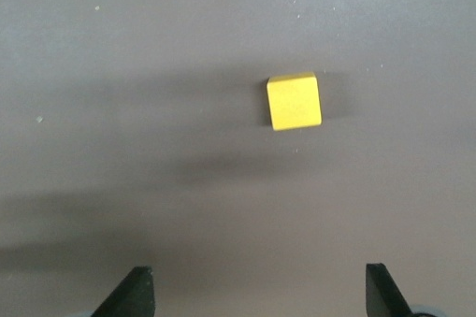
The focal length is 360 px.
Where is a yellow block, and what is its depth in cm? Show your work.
Position in the image: (293, 93)
Opposite edges: (290, 75), (297, 127)
Size in pixels = √((297 - 290)² + (127 - 75)²) = 52 px
Real size ≈ 5.4 cm
Depth = focal length × real size / size in pixels = 360 × 5.4 / 52 = 37.4 cm
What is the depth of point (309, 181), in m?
0.439
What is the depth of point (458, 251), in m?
0.461
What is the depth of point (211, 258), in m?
0.473
